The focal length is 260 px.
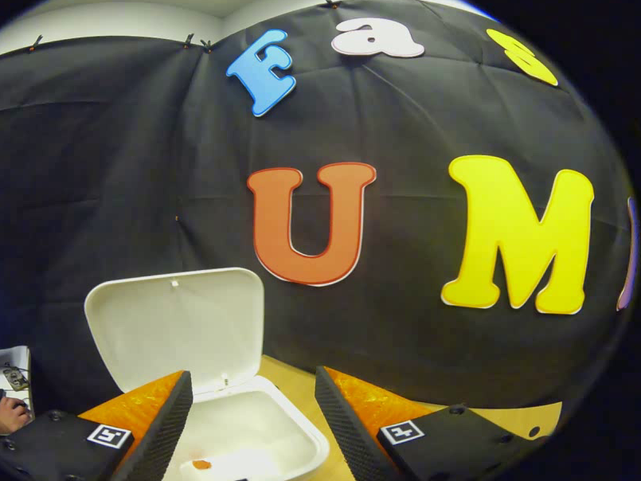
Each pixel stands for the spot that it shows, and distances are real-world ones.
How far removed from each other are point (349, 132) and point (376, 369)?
24.35 inches

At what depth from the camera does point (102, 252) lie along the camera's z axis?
0.56 meters

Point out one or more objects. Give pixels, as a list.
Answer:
- bin (252,451)
- small orange crumpled paper (201,464)

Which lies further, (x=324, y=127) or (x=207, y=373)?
(x=324, y=127)

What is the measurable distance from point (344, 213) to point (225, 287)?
345 millimetres

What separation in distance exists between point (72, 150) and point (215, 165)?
0.51 meters

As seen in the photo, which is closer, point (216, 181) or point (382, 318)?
point (382, 318)

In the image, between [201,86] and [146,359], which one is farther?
[201,86]

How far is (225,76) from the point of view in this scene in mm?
676

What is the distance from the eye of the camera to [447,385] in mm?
459

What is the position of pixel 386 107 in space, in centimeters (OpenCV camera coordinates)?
(16.3, -32.3, 47.1)

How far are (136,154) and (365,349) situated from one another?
919 millimetres

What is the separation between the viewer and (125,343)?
184 mm

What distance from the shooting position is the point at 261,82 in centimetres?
61.3

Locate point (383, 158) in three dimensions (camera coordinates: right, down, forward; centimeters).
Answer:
(13.6, -18.6, 48.7)

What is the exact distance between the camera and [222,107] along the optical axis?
2.246 ft

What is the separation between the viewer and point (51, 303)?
45.7 centimetres

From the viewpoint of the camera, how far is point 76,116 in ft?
1.52
